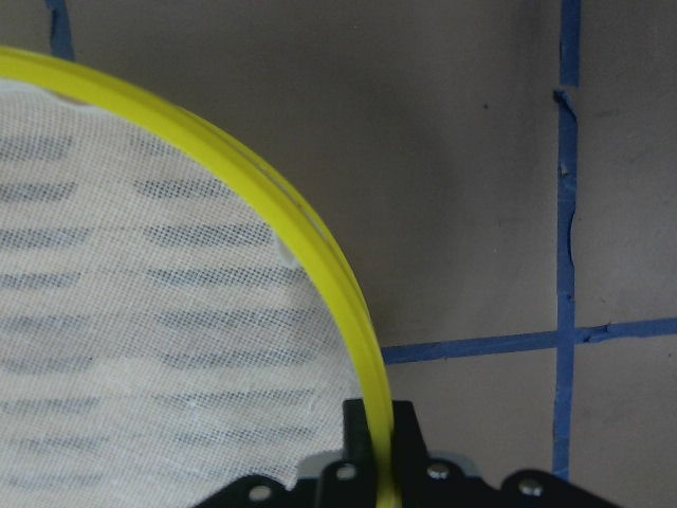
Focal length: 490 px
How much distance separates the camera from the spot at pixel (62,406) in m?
0.181

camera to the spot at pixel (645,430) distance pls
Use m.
0.284

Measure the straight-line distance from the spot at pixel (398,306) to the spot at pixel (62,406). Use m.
0.156

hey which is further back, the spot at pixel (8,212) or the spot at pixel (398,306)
spot at pixel (398,306)

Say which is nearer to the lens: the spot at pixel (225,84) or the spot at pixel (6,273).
spot at pixel (6,273)

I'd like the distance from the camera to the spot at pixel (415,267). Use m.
0.254

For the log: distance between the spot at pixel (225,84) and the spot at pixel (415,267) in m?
0.128

